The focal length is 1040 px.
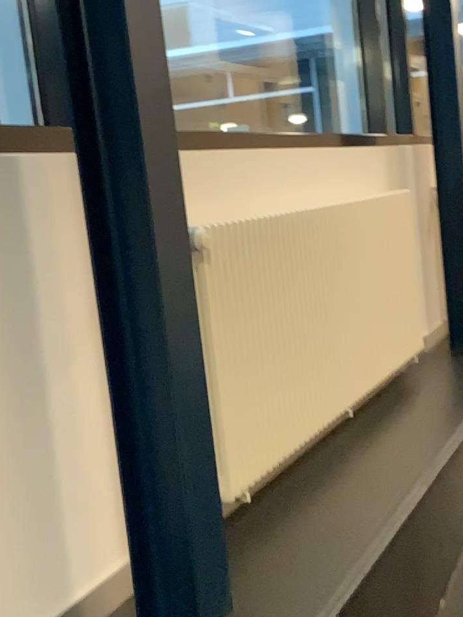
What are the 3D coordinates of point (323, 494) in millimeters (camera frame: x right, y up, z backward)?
(274, -556, -3087)

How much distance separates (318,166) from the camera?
13.0 feet

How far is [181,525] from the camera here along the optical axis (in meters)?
2.21

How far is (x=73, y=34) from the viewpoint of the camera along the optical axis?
7.68 feet

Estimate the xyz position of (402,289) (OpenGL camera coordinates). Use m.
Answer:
(0.73, 0.08, -4.44)

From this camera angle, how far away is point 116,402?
87.4 inches

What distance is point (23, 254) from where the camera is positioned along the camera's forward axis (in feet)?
7.31

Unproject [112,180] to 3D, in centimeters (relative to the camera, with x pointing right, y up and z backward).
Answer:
(-25, 27, -220)

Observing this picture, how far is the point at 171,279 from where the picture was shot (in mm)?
2183

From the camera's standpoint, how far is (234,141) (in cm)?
324

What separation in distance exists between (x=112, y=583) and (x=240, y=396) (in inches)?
26.1

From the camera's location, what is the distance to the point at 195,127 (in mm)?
3056

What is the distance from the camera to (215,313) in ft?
9.17
